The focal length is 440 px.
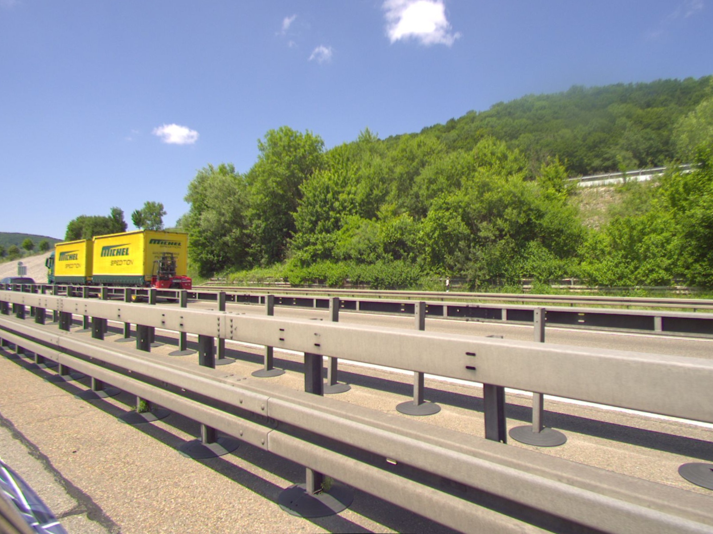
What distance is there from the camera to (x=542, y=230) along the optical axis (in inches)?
889

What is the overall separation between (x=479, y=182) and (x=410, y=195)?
9288 mm

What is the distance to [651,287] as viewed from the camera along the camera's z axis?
19169mm

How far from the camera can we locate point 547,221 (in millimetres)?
22008

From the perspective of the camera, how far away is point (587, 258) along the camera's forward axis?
21139 millimetres

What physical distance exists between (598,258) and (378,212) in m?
16.1

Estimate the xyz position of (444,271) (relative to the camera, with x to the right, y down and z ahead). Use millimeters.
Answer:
(5169, 233, 25892)

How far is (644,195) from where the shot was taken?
2497 cm

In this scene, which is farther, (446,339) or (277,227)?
(277,227)

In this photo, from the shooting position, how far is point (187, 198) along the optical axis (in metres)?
49.3

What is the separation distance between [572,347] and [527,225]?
50.2 feet

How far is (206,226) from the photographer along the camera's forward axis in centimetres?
3885

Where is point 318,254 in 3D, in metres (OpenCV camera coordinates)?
(-2.67, -0.88, 31.88)

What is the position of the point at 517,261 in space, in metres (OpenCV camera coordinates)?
(8.33, -0.26, 22.82)

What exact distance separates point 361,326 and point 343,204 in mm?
21250

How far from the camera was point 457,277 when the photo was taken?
2482 cm

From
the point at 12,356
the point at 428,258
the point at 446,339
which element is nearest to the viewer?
the point at 12,356

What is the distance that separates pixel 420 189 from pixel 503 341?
2188 cm

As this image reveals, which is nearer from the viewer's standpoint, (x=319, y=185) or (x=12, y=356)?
(x=12, y=356)

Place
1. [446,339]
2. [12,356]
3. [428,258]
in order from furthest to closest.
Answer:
1. [428,258]
2. [446,339]
3. [12,356]

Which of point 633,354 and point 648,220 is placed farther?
point 648,220

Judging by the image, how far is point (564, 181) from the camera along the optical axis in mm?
32477

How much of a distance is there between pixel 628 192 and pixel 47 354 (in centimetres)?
3248
